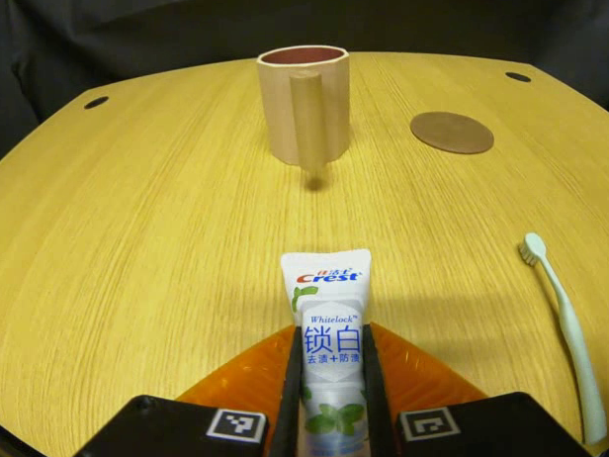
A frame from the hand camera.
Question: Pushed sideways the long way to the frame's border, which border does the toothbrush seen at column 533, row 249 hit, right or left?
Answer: Left.

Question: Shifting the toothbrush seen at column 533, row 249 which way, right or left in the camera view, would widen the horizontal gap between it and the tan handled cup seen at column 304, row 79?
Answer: Right.

